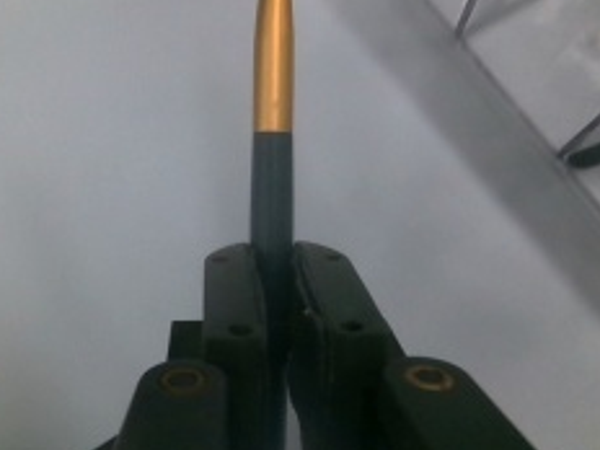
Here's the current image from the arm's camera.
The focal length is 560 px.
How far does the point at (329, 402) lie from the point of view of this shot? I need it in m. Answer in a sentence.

Looking through the camera, the point at (329, 402) is about 0.073 m away.

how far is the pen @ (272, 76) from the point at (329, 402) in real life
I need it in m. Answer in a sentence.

The estimated distance from the pen @ (272, 76) to the point at (329, 402) is 0.048 m.

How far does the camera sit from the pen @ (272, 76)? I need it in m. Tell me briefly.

The pen @ (272, 76) sits 0.087 m from the camera.

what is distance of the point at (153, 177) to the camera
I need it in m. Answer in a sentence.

The camera sees the point at (153, 177) at a depth of 0.148 m.

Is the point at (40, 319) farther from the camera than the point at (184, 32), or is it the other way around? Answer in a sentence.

Of the point at (40, 319) and the point at (184, 32), the more distant from the viewpoint is the point at (184, 32).

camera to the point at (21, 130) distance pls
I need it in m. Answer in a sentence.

Along the camera's viewing axis, the point at (21, 130) is 0.152 m out.

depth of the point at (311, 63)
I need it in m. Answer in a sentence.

Judging by eye, the point at (311, 63) is 0.158 m from the camera.

